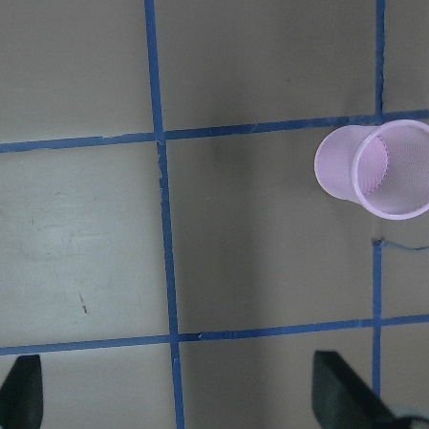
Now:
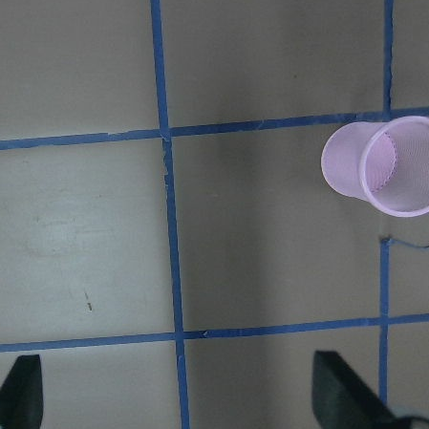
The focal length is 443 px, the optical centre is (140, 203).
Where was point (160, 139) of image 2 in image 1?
[154, 142]
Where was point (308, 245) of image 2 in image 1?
[301, 247]
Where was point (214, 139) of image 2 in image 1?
[208, 142]
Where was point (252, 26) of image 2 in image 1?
[246, 30]
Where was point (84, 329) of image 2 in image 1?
[79, 332]
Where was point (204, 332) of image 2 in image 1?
[199, 335]
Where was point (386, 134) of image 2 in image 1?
[378, 137]
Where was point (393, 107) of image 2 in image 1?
[385, 111]
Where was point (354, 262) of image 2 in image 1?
[348, 264]
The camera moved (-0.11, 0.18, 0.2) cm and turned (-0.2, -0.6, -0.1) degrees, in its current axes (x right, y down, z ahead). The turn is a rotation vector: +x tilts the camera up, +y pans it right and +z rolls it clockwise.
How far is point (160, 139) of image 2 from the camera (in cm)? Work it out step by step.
In image 1: (154, 142)
Lens distortion: small
Without the rotation = (154, 142) rotated by (0.2, 0.6, 0.1) degrees = (159, 140)
Parallax in x = 159 - 160 = -1 px, too small to triangulate
Depth ≈ 48.7 cm
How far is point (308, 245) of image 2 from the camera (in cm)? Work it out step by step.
In image 1: (301, 247)
Lens distortion: small
Without the rotation = (301, 247) rotated by (0.2, 0.6, 0.1) degrees = (306, 246)
Parallax in x = 306 - 308 = -2 px, too small to triangulate
Depth ≈ 50.5 cm
